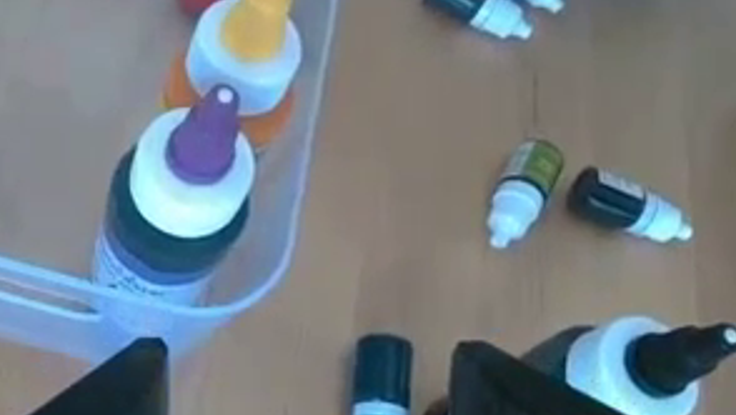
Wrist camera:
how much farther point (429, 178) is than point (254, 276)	12 cm
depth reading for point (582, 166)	36 cm
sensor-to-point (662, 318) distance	34 cm
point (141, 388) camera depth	9 cm
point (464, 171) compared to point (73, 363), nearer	point (73, 363)
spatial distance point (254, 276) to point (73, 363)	8 cm
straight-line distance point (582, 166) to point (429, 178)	7 cm
